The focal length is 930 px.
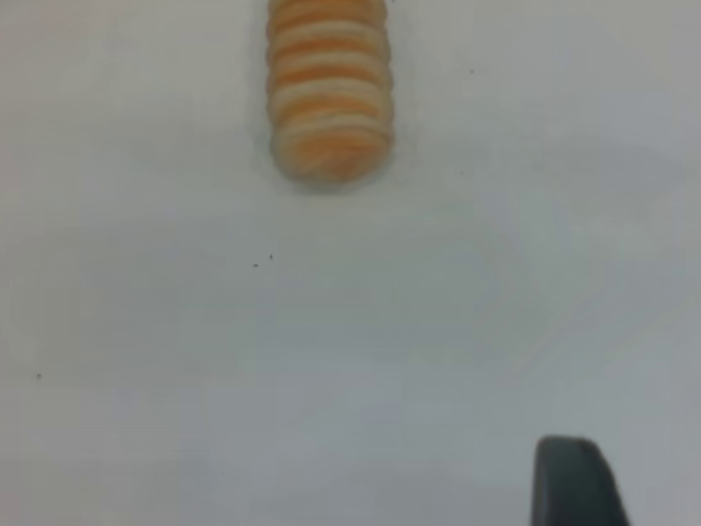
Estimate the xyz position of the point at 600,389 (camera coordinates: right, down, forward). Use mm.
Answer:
(117, 60, 437)

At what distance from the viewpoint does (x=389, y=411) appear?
431mm

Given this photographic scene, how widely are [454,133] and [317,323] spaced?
0.133 m

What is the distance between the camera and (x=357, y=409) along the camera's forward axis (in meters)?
0.432

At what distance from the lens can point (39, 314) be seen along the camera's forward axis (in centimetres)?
45.2

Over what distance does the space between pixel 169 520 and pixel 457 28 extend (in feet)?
1.016

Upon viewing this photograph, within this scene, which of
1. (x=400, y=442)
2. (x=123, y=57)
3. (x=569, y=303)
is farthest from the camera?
(x=123, y=57)

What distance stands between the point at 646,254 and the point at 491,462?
0.137m

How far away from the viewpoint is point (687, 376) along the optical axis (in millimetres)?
441

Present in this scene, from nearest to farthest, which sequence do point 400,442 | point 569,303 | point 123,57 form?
point 400,442, point 569,303, point 123,57

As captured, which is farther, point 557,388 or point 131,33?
point 131,33

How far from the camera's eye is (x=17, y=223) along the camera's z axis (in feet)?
1.555

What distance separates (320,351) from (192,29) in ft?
0.682

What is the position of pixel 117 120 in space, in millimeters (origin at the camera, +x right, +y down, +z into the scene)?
(-124, -76, 503)

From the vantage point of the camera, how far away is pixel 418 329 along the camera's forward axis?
17.73 inches

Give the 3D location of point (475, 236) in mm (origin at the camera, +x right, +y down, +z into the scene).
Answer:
(64, -14, 474)

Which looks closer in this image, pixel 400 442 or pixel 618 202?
pixel 400 442

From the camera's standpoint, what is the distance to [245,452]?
422mm

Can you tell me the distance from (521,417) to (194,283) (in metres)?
0.170

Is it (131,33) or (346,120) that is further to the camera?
(131,33)

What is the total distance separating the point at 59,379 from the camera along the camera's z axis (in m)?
0.437

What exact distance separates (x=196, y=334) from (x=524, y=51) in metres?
0.244

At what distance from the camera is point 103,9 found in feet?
1.763
